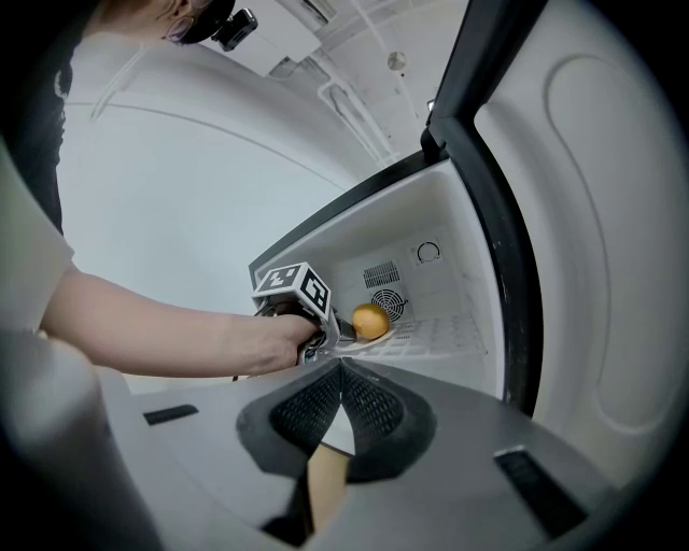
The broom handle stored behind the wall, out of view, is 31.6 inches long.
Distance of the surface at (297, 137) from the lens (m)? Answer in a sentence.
In camera coordinates, the surface at (297, 137) has a depth of 1.186 metres.

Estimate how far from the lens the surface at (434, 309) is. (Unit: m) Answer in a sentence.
The surface at (434, 309) has a depth from the camera of 0.315 metres.

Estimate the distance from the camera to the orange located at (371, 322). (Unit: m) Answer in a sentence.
The range from the camera to the orange located at (371, 322) is 0.289 metres.

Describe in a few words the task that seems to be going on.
Moving a fruit in or out of a fridge

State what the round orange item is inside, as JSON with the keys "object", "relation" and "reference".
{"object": "round orange item", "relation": "inside", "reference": "open white compartment with a dark rim"}

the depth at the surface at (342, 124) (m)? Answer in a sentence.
The estimated depth of the surface at (342, 124) from the camera is 1.911 metres.

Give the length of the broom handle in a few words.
31.6 inches

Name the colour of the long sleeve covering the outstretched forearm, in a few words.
No sleeve; the forearm is bare.

